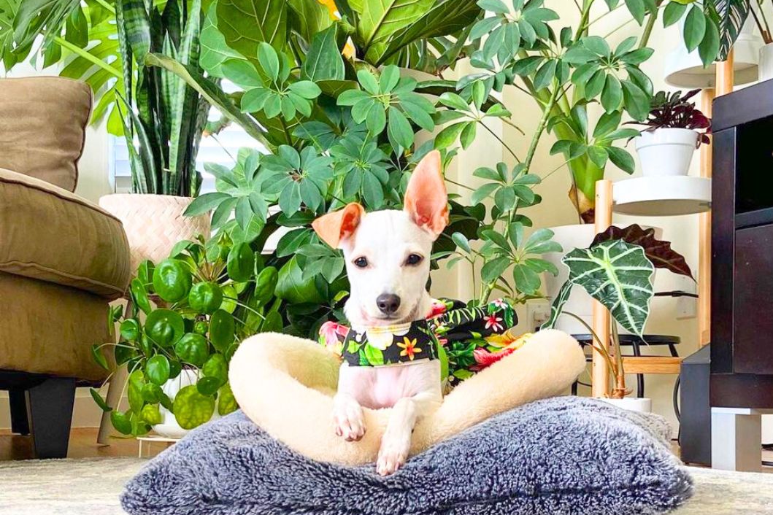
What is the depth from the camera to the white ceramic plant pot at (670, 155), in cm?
195.1
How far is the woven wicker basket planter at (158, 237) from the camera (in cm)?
230.9
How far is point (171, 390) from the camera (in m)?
1.890
